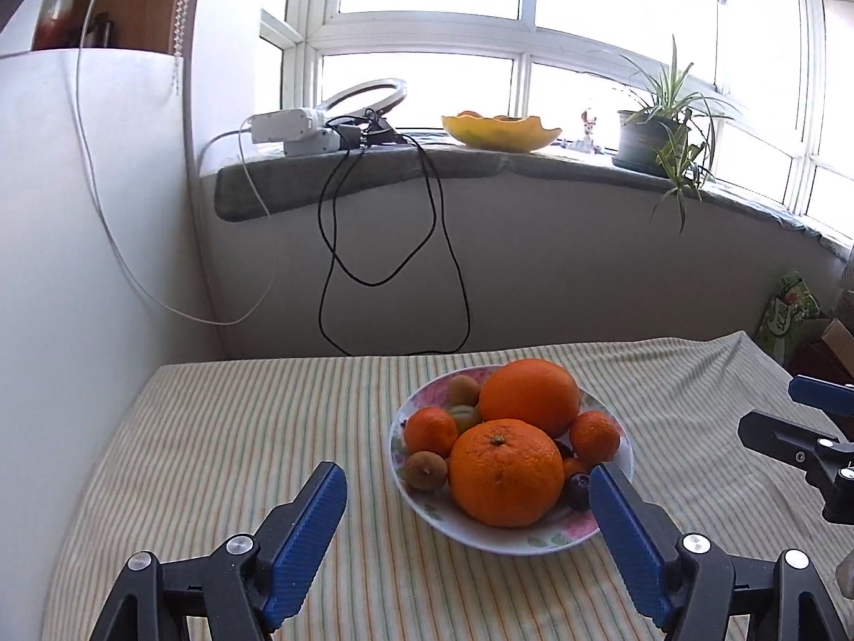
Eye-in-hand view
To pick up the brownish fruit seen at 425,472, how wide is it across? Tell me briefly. Around 2.8 cm, I'd say.
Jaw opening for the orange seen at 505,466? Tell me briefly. Roughly 6.9 cm.
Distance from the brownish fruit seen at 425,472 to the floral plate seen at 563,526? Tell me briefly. Best guess: 9.4 cm.
